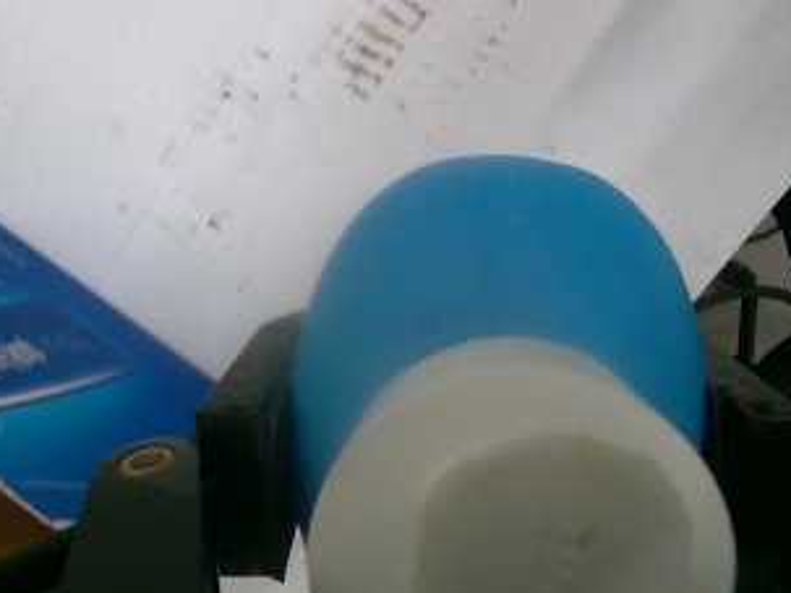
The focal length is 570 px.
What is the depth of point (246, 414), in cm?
7.3
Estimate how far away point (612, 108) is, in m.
0.32
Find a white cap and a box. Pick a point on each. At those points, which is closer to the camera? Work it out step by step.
White cap: pixel (520, 508), depth ≈ 5.4 cm
Box: pixel (22, 374), depth ≈ 25.1 cm
Depths: 5.4 < 25.1
Answer: white cap
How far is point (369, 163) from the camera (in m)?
0.33
